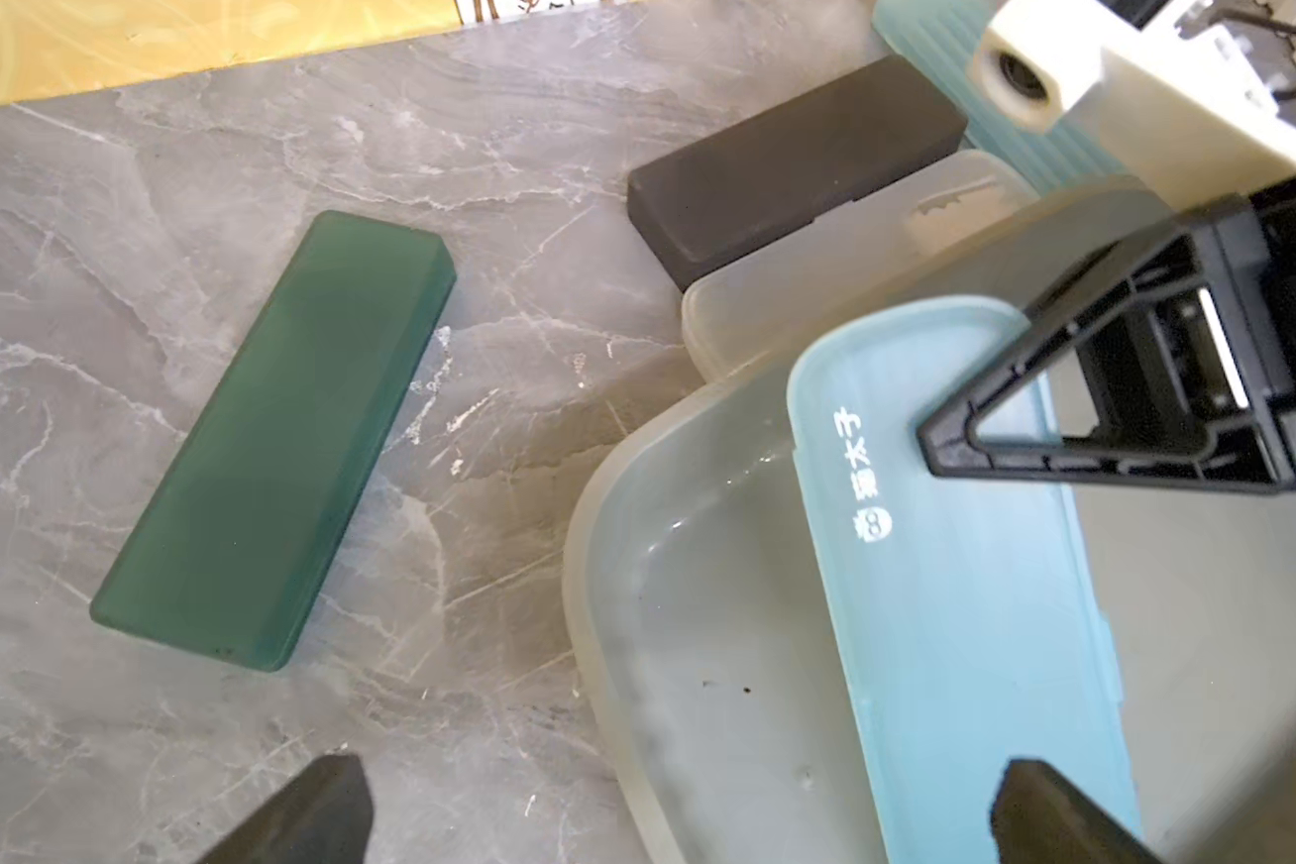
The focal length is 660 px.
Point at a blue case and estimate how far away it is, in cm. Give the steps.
Pixel: (971, 629)
Edge pixels: (850, 695), (1109, 634)
Size in the image = √((1109 - 850)² + (695 - 634)²) = 266 px
Physical size ≈ 7.9 cm
Depth = focal length × physical size / size in the image = 660 × 7.9 / 266 = 19.6 cm
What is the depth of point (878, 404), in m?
0.20
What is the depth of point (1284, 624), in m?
0.28
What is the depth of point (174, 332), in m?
0.33
